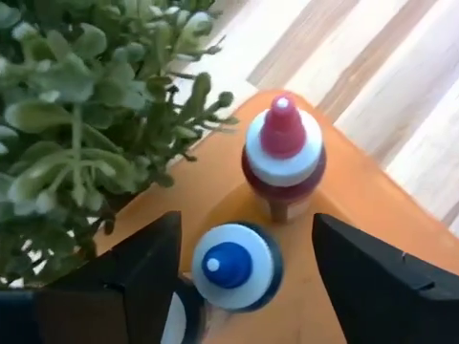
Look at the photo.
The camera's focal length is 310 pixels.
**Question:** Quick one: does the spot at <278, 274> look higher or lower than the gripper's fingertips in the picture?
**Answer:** lower

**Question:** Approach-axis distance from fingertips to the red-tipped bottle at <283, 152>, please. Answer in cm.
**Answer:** 0.7

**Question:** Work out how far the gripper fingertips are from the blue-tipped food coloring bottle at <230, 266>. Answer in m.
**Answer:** 0.022

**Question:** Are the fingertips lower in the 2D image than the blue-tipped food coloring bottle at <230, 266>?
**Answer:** nope

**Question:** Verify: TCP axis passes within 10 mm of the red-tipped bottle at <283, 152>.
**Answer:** nope

